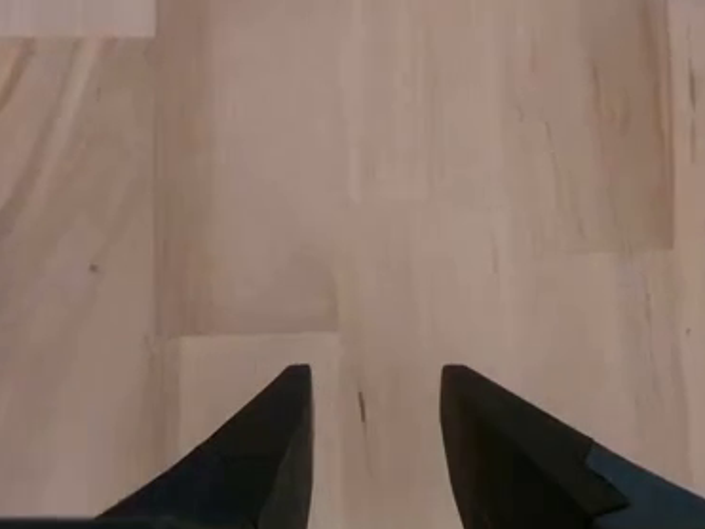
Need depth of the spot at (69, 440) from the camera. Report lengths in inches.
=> around 6in
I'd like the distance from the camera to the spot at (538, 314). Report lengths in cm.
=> around 16cm
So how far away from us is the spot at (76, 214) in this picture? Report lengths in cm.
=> around 15cm
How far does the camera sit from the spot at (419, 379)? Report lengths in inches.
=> around 6in
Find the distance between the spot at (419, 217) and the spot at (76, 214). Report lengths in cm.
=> around 9cm
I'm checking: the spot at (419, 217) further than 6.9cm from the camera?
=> yes
